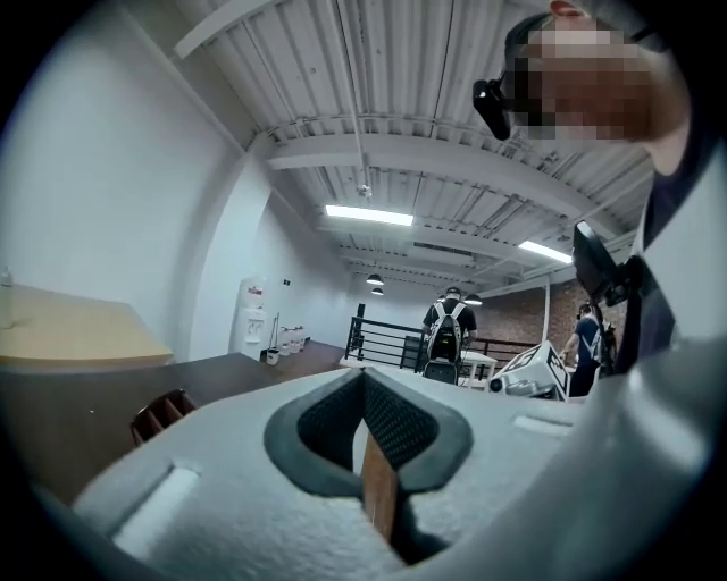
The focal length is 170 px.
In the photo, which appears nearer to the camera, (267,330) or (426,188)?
(426,188)

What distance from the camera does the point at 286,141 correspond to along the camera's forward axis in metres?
1.63

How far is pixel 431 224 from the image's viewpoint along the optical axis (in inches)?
123.36

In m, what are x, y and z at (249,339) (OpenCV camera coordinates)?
(-1.451, 0.658, 1.913)

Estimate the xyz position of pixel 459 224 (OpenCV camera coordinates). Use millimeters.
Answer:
(1788, -1201, 2875)

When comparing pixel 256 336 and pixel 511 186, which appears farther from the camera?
pixel 256 336

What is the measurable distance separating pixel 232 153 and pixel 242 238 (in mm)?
1009

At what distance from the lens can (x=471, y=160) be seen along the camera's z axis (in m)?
1.31

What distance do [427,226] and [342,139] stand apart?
2.33 m

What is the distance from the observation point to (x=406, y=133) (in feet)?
4.66

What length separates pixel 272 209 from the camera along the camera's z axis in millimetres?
2330

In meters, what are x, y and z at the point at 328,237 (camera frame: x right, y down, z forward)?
(-0.936, -1.364, 4.491)

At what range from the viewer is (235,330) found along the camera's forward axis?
1901 millimetres

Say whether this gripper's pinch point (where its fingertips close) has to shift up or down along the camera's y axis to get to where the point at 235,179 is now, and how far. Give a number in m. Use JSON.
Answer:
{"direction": "up", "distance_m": 1.181}

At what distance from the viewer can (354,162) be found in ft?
5.19

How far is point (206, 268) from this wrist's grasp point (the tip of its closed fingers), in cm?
189.1

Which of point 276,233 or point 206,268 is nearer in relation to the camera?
point 206,268

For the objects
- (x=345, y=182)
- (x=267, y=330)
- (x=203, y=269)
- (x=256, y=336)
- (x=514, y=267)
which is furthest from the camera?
(x=514, y=267)

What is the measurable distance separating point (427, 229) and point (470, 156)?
1.95 meters

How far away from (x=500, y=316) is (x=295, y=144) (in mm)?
6161

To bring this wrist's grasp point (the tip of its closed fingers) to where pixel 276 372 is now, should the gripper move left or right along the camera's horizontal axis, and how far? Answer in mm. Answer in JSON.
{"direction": "left", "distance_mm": 443}

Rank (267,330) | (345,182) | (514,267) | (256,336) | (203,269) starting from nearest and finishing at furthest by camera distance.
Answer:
(203,269), (256,336), (345,182), (267,330), (514,267)

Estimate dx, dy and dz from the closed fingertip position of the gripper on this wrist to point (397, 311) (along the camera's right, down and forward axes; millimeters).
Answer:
(941, 611, 4716)

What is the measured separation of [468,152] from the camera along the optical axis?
1329 millimetres

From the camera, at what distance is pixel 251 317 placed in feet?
6.34

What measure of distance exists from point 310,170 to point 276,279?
184.7 centimetres

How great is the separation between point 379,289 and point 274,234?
315.8 centimetres
